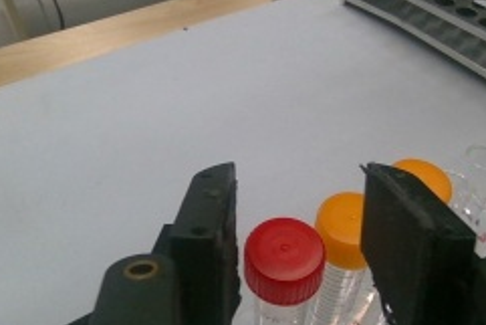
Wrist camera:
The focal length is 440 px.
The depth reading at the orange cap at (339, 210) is 12.6 cm.
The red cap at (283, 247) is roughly 2.0 cm across.
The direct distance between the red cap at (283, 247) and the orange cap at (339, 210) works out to 2.3 cm.
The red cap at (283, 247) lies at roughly 11.2 cm from the camera.
